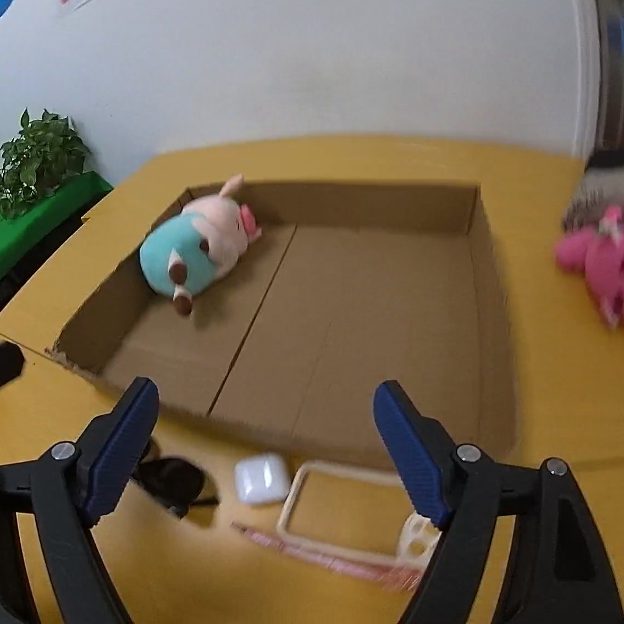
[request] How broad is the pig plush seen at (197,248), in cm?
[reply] about 10.0 cm
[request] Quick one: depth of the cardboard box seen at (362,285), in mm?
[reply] about 402 mm
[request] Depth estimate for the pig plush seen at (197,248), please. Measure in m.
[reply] about 0.401 m
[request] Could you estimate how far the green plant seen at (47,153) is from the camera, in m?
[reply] about 0.969 m
